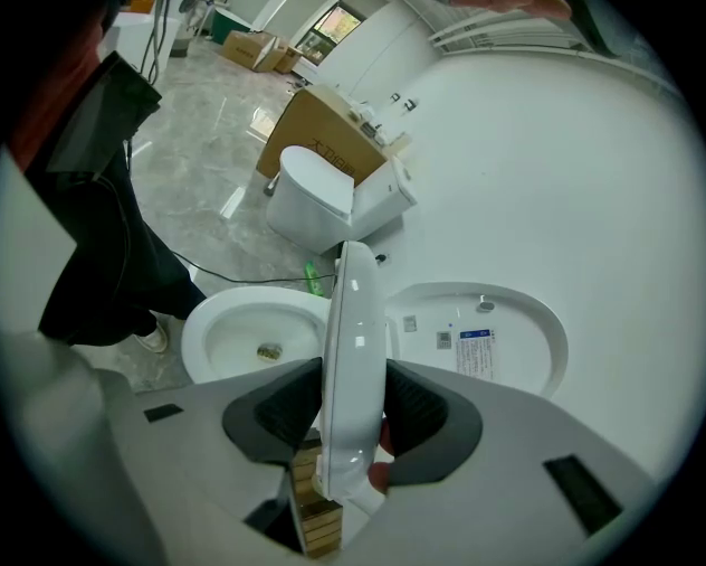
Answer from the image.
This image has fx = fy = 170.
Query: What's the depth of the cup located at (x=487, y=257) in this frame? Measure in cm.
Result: I can't find the cup in this picture.
Query: Where in the image do you see a bowl, and how far from the camera (in cm)?
Result: (x=248, y=333), 52.8 cm
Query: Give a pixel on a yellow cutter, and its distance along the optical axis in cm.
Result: I don't see any yellow cutter in this image.
